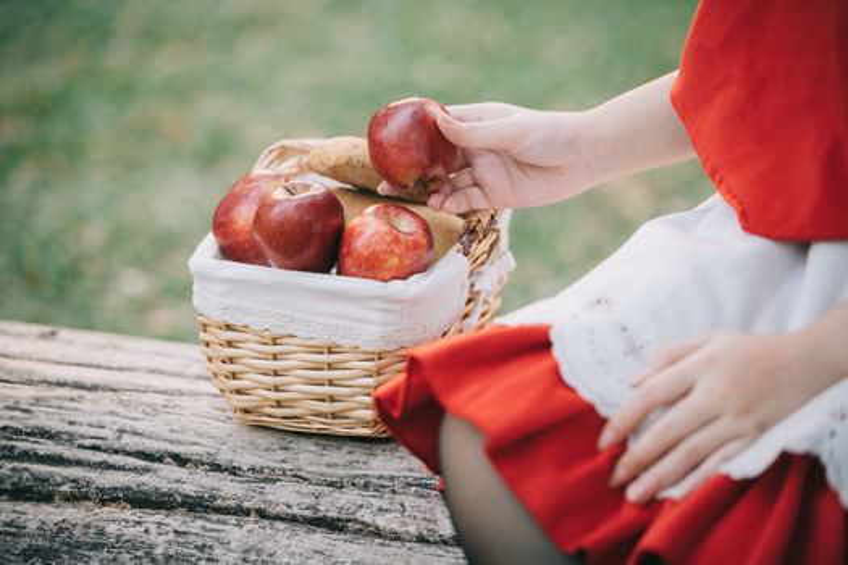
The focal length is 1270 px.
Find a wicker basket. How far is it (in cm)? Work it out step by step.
Position in the image: (323, 365)
Endpoints: (226, 401), (504, 281)
Apparent span = √((504 − 226)² + (401 − 281)²) = 303 px
True span ≈ 22.7 cm
Depth = focal length × true span ÷ apparent span = 1270 × 22.7 ÷ 303 = 95.1 cm
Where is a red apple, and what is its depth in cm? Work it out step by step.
Position in the image: (411, 146)
Endpoints: (391, 102), (430, 189)
Apparent span = √((430 − 391)² + (189 − 102)²) = 95 px
True span ≈ 7.5 cm
Depth = focal length × true span ÷ apparent span = 1270 × 7.5 ÷ 95 = 100.3 cm
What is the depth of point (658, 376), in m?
0.67
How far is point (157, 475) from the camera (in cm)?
92.8
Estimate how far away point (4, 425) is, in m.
0.98
